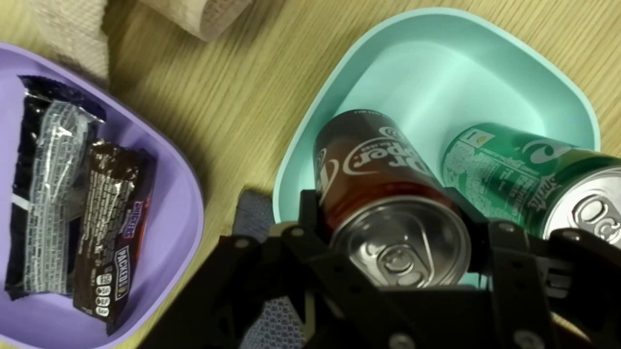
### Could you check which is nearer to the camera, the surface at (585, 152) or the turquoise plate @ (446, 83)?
It's the surface at (585, 152).

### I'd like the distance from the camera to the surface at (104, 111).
Roughly 20.4 cm from the viewpoint.

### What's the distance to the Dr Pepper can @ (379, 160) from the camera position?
About 14.9 cm.

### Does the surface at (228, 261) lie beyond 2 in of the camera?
yes

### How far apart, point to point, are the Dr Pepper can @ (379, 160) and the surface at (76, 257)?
Around 21.0 cm, point to point.

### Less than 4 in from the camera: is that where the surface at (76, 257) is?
no

